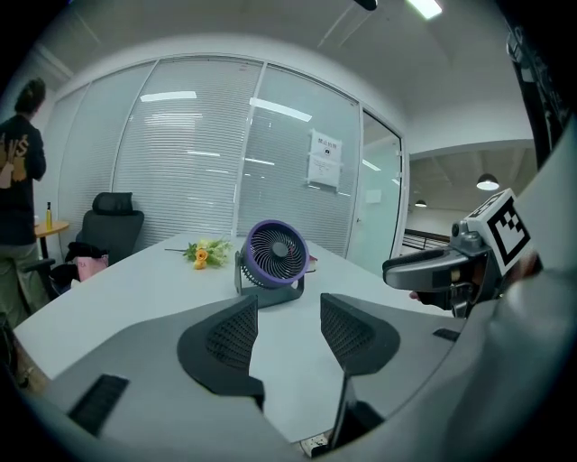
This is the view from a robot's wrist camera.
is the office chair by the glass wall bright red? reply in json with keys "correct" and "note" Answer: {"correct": false, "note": "the office chair is dark, black or grey, not bright red"}
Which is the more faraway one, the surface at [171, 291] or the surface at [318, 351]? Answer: the surface at [171, 291]
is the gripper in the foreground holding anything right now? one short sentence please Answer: no, its jaws are open and there's nothing held between them.
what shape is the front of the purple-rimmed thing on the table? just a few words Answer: round, like a circle
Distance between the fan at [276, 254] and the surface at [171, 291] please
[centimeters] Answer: around 28.8 cm
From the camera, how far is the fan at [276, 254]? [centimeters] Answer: around 28.4 cm
